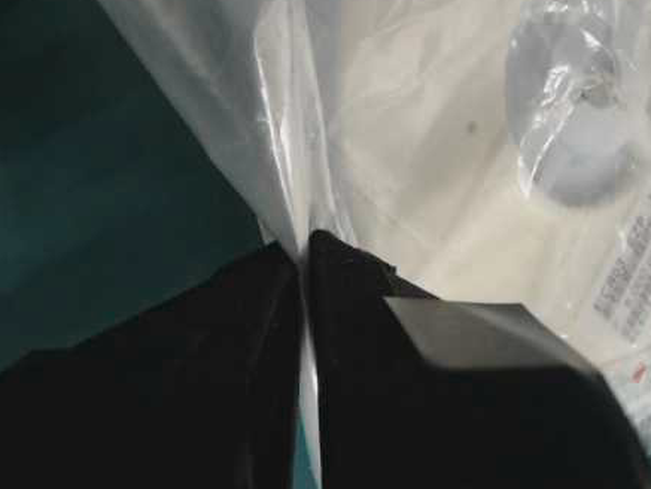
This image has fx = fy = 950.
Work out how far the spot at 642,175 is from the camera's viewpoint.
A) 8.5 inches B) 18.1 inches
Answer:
A
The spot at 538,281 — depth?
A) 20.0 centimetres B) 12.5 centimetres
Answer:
A
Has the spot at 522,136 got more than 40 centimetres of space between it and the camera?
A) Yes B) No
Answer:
B
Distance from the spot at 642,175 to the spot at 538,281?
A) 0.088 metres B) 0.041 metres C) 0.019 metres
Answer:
B
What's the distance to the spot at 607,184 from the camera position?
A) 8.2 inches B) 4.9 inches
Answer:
A
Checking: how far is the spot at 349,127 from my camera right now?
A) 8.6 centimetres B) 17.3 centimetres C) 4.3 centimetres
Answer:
B
